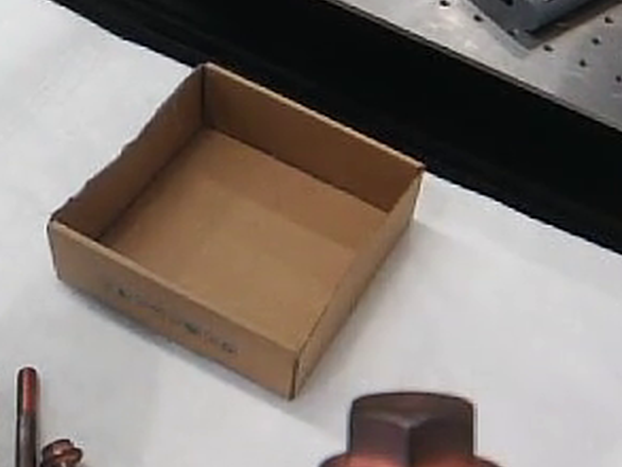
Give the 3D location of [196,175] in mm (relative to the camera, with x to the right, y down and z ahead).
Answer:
(-69, -35, 636)

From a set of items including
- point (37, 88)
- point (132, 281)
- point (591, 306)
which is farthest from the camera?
point (37, 88)

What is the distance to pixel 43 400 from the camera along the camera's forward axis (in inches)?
21.43

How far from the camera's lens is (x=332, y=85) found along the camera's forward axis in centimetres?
71.2

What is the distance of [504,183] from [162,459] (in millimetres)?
286

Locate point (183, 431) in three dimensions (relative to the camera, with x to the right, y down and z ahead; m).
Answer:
(-0.064, 0.101, 0.539)

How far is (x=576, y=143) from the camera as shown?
63.7cm

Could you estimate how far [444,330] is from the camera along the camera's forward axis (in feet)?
1.923

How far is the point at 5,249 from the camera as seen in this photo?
0.597 m

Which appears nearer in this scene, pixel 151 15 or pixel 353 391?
pixel 353 391

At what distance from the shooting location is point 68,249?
0.552 metres

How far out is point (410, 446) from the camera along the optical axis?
103mm

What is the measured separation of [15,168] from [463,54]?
277mm

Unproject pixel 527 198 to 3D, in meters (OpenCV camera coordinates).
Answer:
(0.141, -0.023, 0.667)

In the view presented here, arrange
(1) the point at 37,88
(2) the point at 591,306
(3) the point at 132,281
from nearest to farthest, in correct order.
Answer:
(3) the point at 132,281 → (2) the point at 591,306 → (1) the point at 37,88

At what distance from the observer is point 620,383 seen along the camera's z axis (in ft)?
1.879

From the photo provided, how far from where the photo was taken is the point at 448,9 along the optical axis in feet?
2.169

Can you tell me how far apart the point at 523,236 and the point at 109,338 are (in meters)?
0.250

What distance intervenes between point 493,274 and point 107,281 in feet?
0.724

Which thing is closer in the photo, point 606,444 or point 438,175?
point 606,444

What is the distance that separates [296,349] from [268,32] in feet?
0.906

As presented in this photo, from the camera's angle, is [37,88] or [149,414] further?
[37,88]

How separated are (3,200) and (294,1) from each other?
0.723 ft
